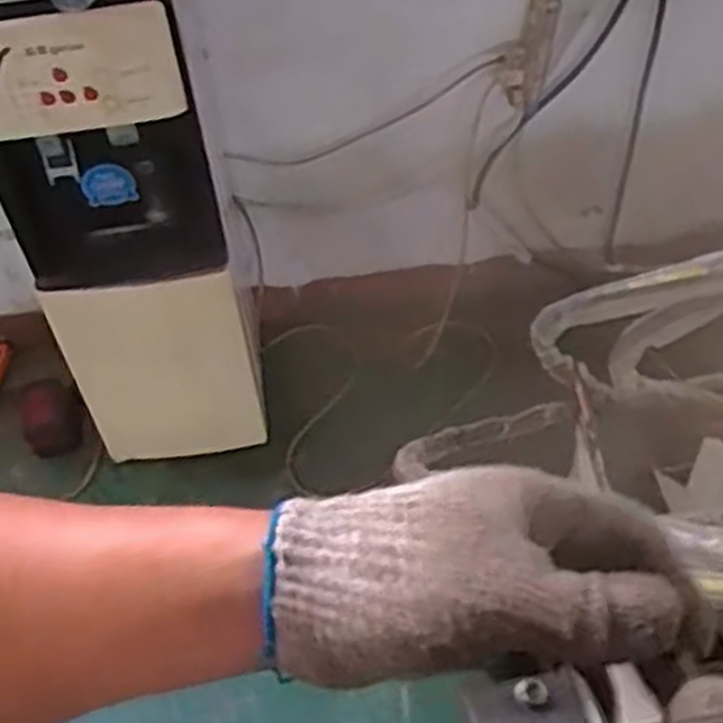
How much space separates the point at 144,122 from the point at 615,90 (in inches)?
34.94

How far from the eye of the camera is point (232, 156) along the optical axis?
1.616m

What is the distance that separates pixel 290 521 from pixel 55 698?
122 mm

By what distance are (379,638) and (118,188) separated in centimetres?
113.8

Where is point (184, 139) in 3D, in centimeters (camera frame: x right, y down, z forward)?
(-25.4, -32.0, 126.7)

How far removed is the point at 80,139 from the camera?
1.207 meters

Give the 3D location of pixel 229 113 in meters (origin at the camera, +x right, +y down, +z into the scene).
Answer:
(-0.232, -0.438, 1.549)

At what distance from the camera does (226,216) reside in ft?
5.718

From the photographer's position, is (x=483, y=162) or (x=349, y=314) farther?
(x=349, y=314)

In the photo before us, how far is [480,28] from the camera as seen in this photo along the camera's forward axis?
146.3 cm

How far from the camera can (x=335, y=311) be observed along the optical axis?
193.1 centimetres

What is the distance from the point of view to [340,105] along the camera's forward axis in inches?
61.56

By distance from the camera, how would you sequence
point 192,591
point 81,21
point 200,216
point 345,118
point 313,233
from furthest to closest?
point 313,233 → point 345,118 → point 200,216 → point 81,21 → point 192,591

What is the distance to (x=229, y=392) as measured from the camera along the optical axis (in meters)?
1.578

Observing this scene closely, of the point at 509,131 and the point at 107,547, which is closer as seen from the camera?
the point at 107,547

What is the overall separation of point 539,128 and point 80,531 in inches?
57.17

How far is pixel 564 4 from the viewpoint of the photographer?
143.4cm

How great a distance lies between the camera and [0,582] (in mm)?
350

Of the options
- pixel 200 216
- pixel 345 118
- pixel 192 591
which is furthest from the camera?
pixel 345 118

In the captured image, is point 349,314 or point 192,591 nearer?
point 192,591

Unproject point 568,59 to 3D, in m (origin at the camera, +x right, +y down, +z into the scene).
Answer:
(0.358, -0.523, 1.525)

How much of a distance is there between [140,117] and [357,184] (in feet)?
1.994

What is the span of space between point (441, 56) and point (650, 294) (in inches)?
28.88
